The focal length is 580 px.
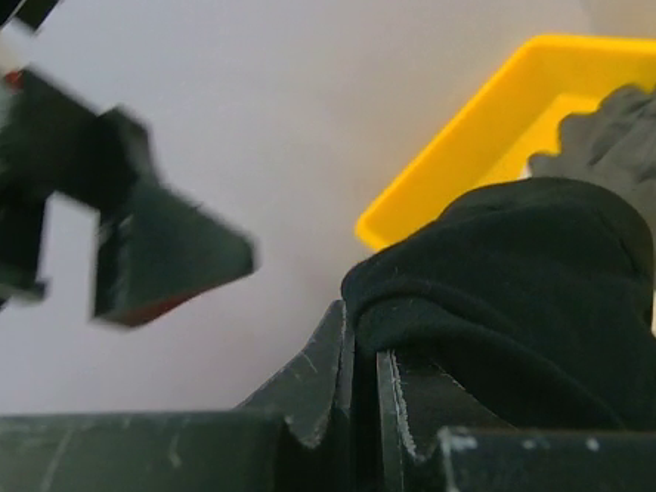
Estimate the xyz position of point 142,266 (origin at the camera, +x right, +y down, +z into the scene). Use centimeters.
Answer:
(-6.8, 0.8, 22.1)

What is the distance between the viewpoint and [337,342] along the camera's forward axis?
11.5 cm

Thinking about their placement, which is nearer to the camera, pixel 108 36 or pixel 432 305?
pixel 432 305

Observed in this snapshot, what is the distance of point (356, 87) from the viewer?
49.1 cm

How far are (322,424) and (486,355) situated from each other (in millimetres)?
45

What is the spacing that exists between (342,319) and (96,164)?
16.6cm

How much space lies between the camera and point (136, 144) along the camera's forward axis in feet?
0.841

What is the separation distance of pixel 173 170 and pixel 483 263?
0.393 meters

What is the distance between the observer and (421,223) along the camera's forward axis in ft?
1.727

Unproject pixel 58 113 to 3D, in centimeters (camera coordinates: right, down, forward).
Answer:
(-11.2, -5.5, 25.0)

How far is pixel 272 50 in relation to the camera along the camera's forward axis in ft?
1.509

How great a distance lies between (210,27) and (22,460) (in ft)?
1.475

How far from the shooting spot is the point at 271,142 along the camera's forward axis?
493 mm

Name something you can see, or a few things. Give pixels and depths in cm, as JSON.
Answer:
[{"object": "bin", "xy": [494, 120], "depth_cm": 51.9}, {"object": "black cloth", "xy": [538, 296], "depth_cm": 13.1}]

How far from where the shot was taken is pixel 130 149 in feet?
0.815

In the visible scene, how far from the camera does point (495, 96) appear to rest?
51.3 cm

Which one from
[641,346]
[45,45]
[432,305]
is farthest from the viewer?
[45,45]

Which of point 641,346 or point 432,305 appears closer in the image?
point 432,305
